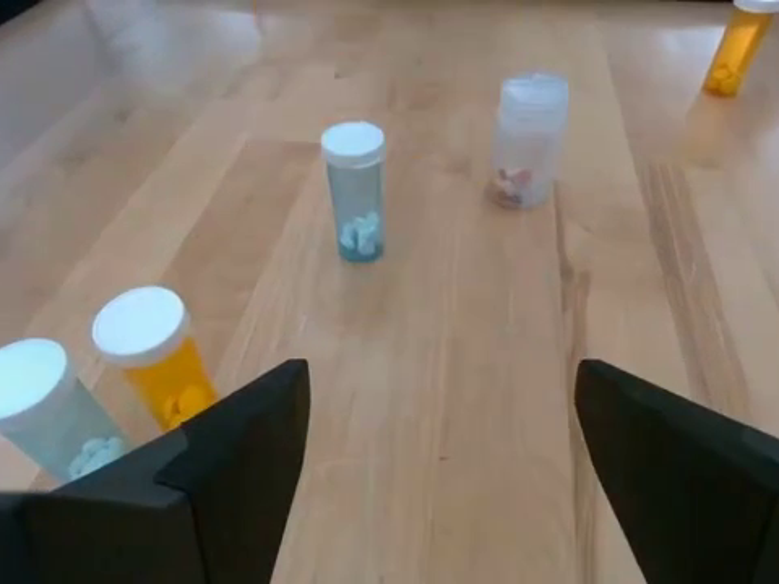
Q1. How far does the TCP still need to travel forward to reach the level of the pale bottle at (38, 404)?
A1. The pale bottle at (38, 404): 2.1 centimetres.

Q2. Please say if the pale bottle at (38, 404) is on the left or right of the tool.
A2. Left, I think.

